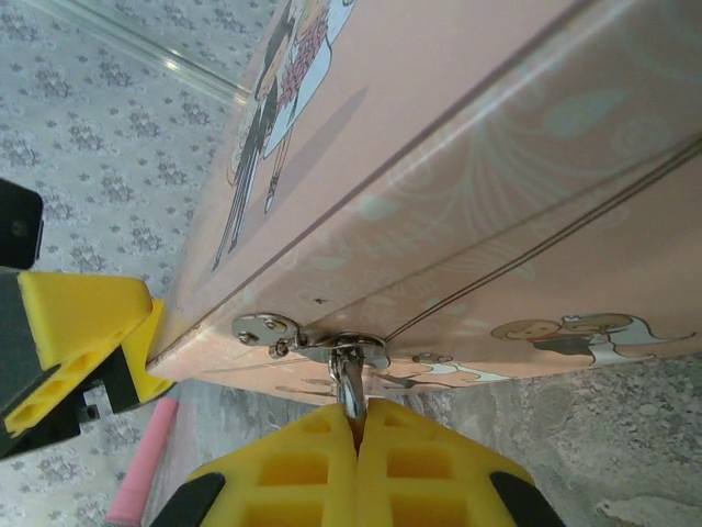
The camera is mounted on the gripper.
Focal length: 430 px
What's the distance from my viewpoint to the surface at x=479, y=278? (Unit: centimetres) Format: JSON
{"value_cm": 7.2}
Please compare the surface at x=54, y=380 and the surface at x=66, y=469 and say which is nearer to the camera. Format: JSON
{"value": "surface at x=54, y=380"}
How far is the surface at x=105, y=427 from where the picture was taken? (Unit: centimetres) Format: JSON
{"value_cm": 60.7}
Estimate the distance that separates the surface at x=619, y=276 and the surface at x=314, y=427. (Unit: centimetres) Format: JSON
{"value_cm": 5.8}
